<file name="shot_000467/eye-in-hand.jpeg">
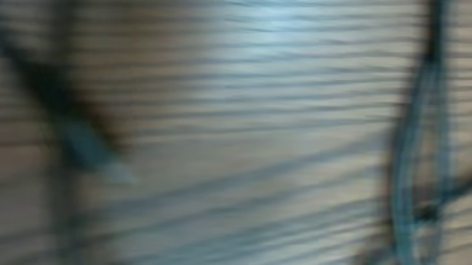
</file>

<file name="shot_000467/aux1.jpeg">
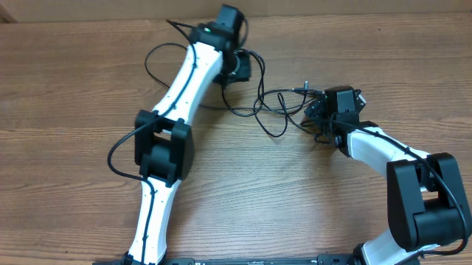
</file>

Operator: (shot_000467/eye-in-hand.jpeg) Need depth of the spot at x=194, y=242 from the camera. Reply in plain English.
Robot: Relative to the camera, the spot at x=194, y=242 sits at a depth of 17.0 centimetres.
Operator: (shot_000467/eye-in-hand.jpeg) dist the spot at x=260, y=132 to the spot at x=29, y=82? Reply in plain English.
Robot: The segment joining the spot at x=260, y=132 and the spot at x=29, y=82 has a length of 7.1 centimetres.
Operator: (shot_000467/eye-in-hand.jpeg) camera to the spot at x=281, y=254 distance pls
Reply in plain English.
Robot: The estimated depth of the spot at x=281, y=254 from the camera is 17.4 centimetres.
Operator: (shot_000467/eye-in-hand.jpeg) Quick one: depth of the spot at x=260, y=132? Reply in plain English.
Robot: From the lens, the spot at x=260, y=132 is about 16.3 centimetres away.
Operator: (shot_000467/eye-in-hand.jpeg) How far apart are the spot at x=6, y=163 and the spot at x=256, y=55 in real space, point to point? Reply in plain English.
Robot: As the crow flies, the spot at x=6, y=163 to the spot at x=256, y=55 is 8.3 centimetres.
